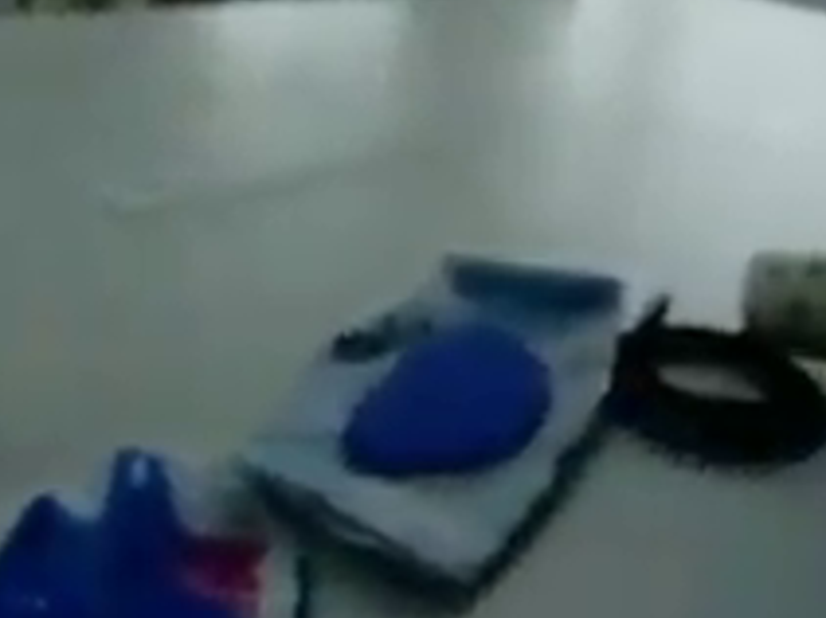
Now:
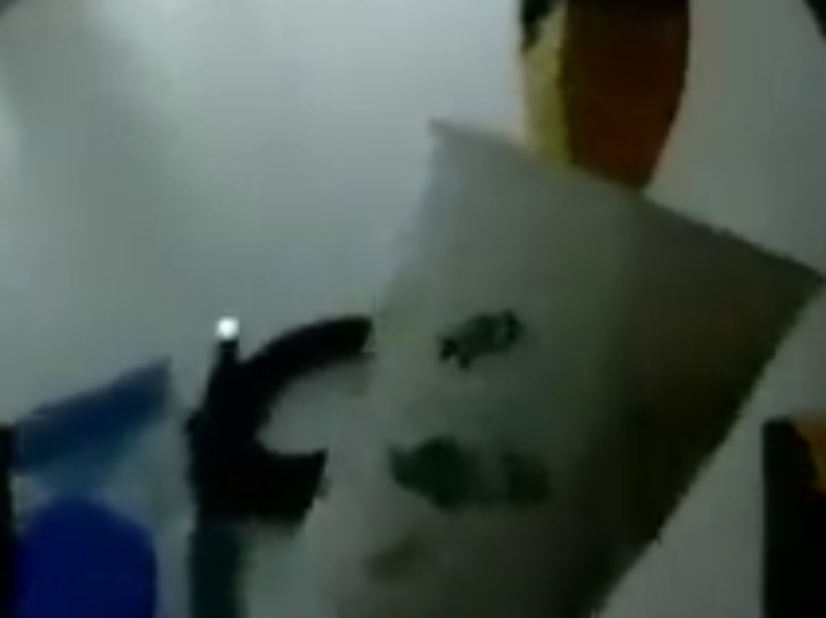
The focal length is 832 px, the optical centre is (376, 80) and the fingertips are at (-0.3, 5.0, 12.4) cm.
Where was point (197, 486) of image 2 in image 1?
[613, 373]
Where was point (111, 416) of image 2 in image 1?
[549, 298]
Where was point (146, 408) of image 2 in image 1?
[589, 307]
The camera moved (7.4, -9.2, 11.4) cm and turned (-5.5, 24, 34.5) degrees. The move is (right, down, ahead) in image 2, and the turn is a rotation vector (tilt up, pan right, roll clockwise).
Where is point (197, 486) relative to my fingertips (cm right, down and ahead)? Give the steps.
In image 1: (613, 373)
Lens distortion: too large to triangulate
Depth ~ 27.8 cm
Right of the camera ~ -6.6 cm
Down from the camera ~ 15.2 cm
Offset = (right, down, depth) - fingertips = (-6.6, 15.2, 27.8) - (-0.3, 5.0, 12.4) = (-6.3, 10.2, 15.4) cm
Would closing now pinch that exact spot? no
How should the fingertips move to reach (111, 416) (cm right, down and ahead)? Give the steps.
In image 1: (549, 298)
Lens distortion: too large to triangulate
Depth ~ 31.7 cm
Right of the camera ~ -11.1 cm
Down from the camera ~ 14.2 cm
Offset = (right, down, depth) - fingertips = (-11.1, 14.2, 31.7) - (-0.3, 5.0, 12.4) = (-10.8, 9.2, 19.3) cm
Would closing now pinch that exact spot? no
